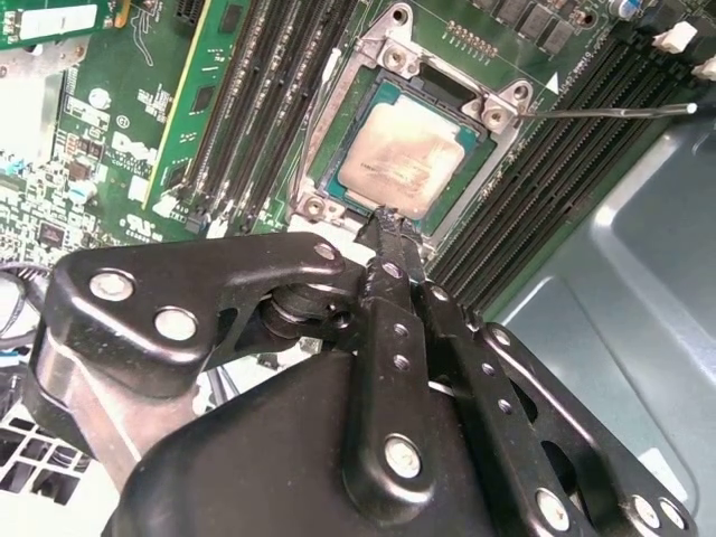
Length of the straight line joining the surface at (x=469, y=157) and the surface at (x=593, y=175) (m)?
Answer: Straight line: 0.056 metres.
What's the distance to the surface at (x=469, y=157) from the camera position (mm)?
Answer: Its depth is about 187 millimetres.
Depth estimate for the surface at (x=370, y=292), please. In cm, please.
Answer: 10.7 centimetres or so.
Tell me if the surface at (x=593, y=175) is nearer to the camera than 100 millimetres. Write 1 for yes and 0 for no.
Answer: 0
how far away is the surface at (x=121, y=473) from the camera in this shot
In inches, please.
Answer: Estimated at 2.4 inches.
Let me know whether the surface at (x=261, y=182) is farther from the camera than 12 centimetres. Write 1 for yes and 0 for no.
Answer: 1
